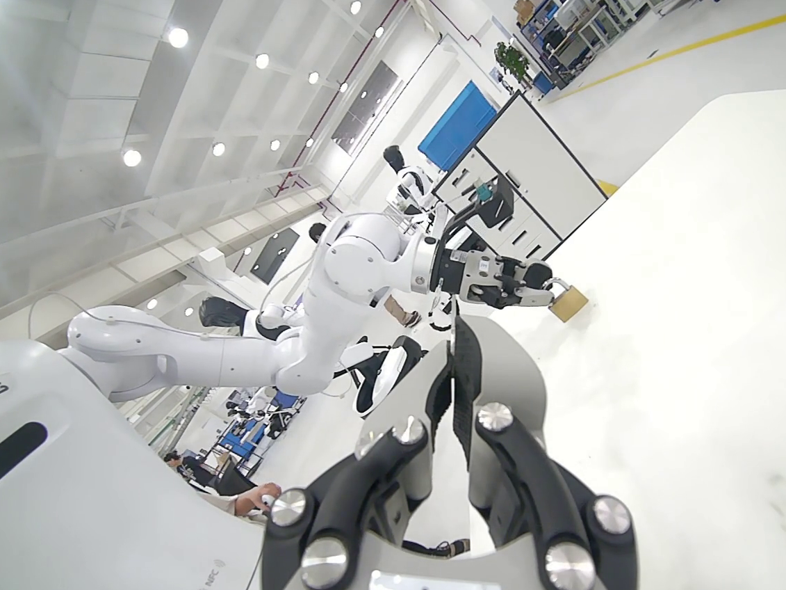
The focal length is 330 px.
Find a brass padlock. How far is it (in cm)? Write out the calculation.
Pixel: (564, 305)
Opposite edges: (550, 310), (574, 286)
Span in pixels = √((574 − 550)² + (310 − 286)²) = 34 px
Physical span ≈ 4.4 cm
Distance = focal length × physical span / span in pixels = 330 × 4.4 / 34 = 42.7 cm
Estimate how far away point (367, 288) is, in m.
0.48
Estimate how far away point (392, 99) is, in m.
6.24
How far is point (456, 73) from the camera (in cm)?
607.5
